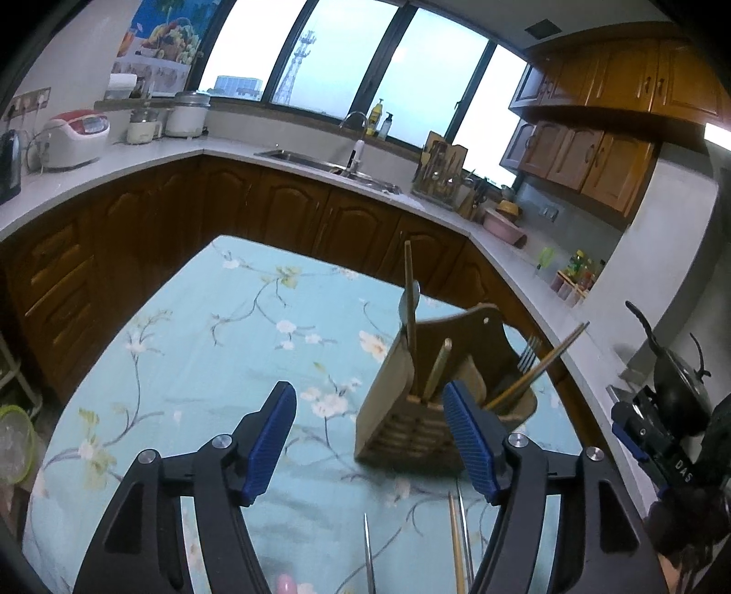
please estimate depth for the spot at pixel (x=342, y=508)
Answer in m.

0.239

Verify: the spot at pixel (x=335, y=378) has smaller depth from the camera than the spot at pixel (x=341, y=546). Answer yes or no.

no

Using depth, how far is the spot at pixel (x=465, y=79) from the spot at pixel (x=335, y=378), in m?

2.581

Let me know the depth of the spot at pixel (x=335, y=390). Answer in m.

0.369

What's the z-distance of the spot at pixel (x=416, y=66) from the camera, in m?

1.663

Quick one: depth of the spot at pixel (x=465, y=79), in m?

1.712

